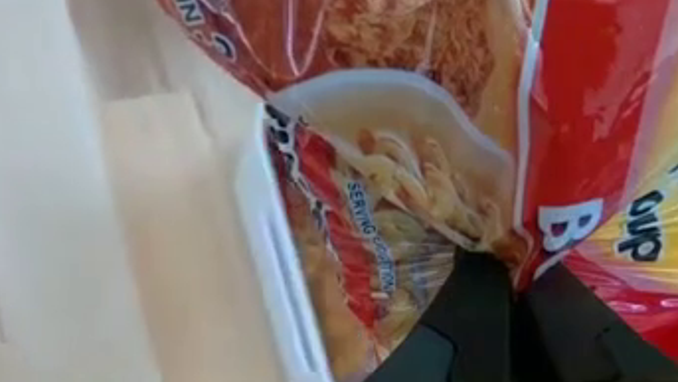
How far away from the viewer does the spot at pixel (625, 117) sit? 3.1 in.
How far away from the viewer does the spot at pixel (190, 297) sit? 10.4 in.
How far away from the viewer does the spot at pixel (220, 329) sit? 10.5 in.
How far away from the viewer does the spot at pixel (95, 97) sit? 10.4 in.
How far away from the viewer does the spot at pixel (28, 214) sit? 9.8 in.
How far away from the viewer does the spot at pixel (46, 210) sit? 9.9 in.
